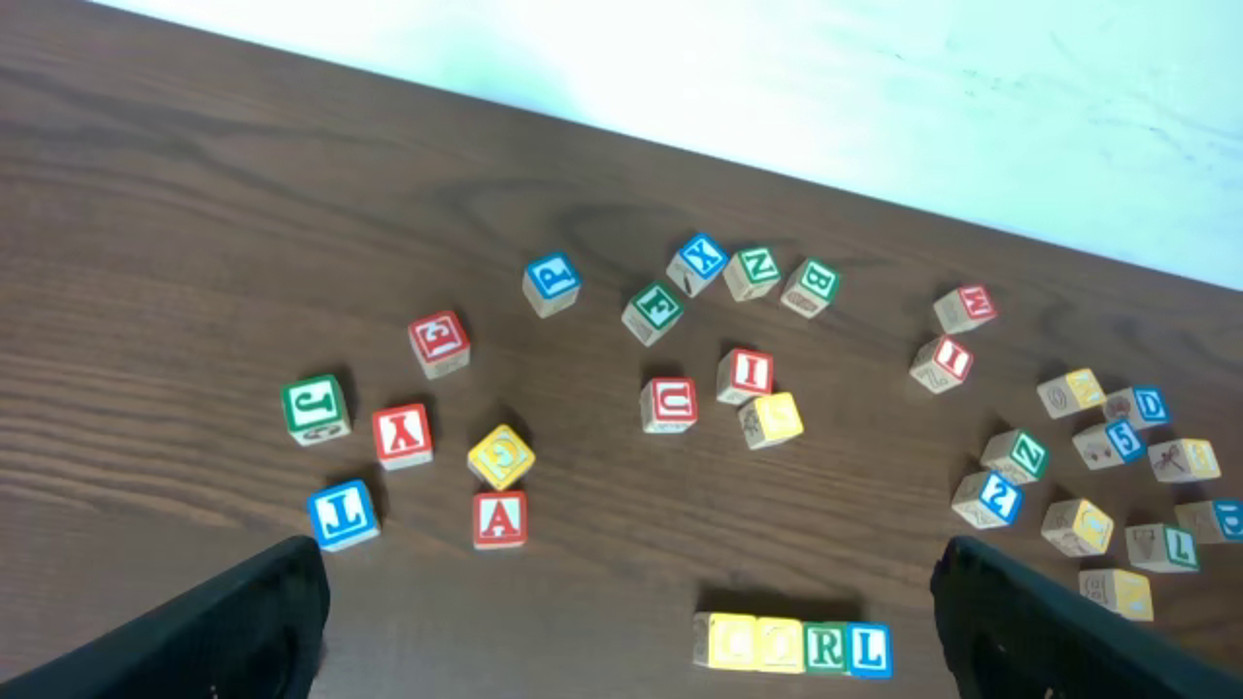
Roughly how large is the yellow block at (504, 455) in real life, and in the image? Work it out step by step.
True size ~ 3.1 cm
Edges: (483, 477), (520, 440)
Size in pixels = sqrt((520 - 483)**2 + (477 - 440)**2) = 52 px
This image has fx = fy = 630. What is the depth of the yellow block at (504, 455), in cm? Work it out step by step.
Depth = focal length * true size / size in pixels = 630 * 3.1 / 52 = 37.6 cm
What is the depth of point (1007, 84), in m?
0.45
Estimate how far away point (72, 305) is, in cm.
38.5
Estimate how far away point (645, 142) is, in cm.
53.8
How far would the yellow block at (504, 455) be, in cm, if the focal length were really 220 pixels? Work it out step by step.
Depth = focal length * true size / size in pixels = 220 * 3.1 / 52 = 13.1 cm
